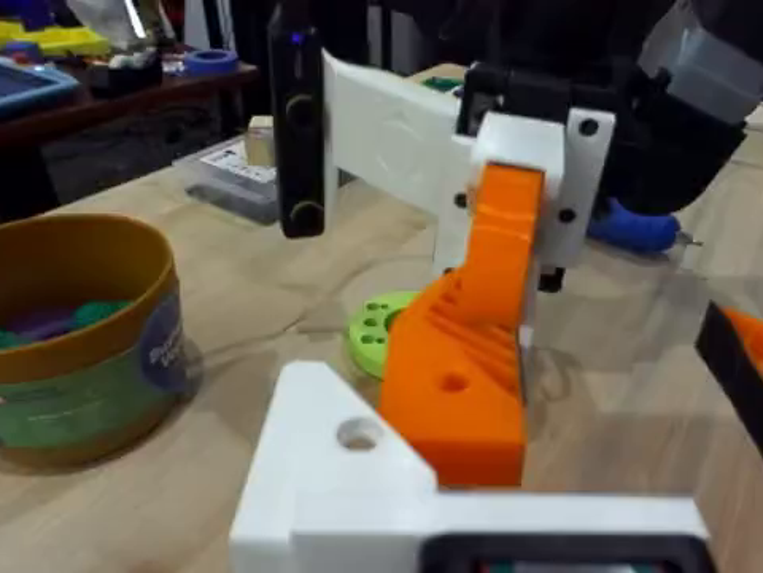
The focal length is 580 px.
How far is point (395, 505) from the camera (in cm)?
6.8
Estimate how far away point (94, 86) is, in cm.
101.3
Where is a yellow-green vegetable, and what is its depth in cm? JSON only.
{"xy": [372, 325], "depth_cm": 41.3}
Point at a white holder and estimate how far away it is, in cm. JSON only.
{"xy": [334, 462], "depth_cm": 7.7}
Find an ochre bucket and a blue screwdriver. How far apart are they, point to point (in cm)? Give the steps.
Ochre bucket: at (59, 344), depth ≈ 27.8 cm
Blue screwdriver: at (628, 228), depth ≈ 53.6 cm
Difference in the image plane ≈ 37.0 cm
Depth difference = 53.6 - 27.8 = 25.8 cm
Straight-line distance = √(difference in the image plane² + depth difference²) = √(37.0² + 25.8²) = 45.1 cm
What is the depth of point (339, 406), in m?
0.09
